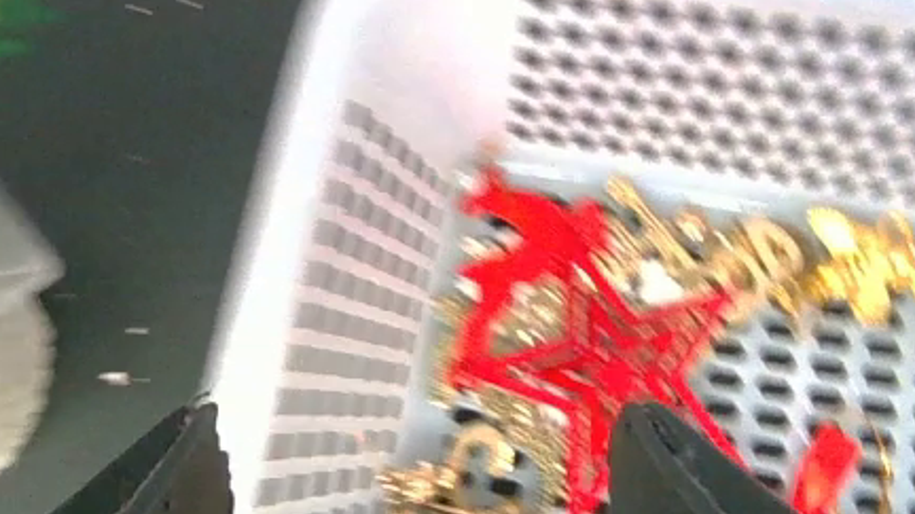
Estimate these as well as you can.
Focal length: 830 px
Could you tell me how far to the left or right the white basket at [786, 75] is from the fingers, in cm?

right: 10.0

